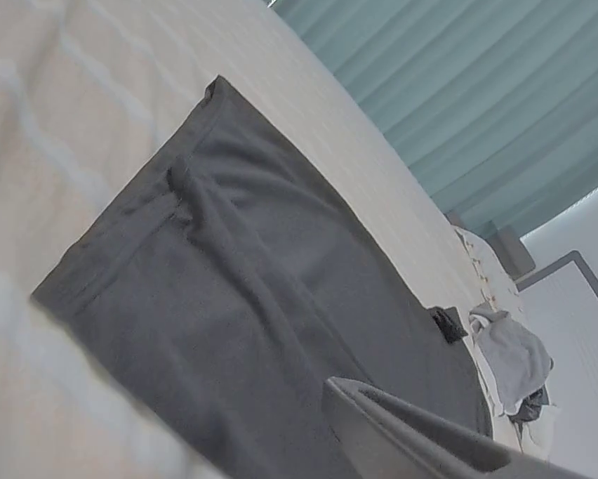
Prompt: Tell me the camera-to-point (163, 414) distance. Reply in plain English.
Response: That's 12.5 cm.

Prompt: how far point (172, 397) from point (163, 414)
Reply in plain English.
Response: That's roughly 0.7 cm.

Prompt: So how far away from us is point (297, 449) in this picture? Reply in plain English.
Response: The camera is 17.5 cm from point (297, 449).

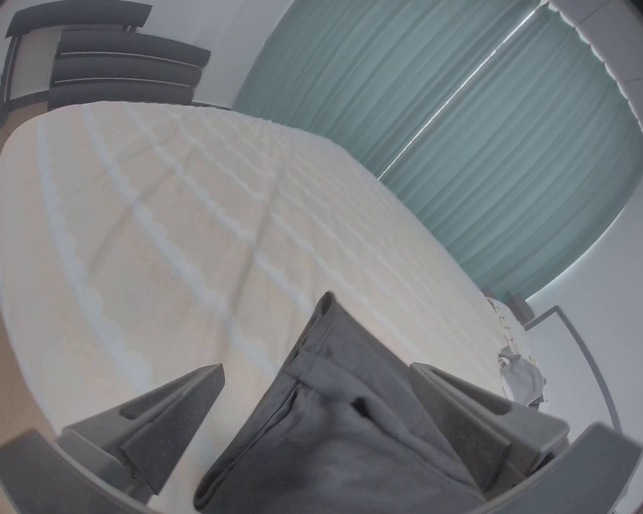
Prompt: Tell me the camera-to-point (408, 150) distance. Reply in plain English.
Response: That's 140.1 cm.

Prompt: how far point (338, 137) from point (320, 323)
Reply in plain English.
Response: That's roughly 174.5 cm.

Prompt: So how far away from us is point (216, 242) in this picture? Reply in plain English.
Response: The camera is 18.7 cm from point (216, 242).

